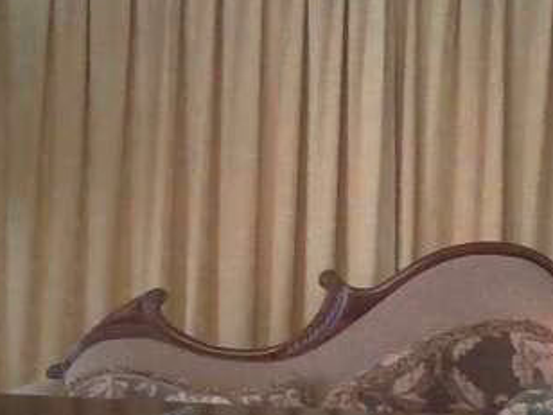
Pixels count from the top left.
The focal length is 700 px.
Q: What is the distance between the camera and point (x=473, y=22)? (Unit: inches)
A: approx. 110.9 inches
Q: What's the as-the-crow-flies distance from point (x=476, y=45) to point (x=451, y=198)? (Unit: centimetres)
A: approx. 61.8 centimetres
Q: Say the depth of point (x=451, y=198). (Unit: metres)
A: approx. 2.801 metres
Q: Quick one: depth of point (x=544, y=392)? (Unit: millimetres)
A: approx. 1504 millimetres
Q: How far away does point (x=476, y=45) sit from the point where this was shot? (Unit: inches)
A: approx. 110.5 inches
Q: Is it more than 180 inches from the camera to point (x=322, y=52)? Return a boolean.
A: false
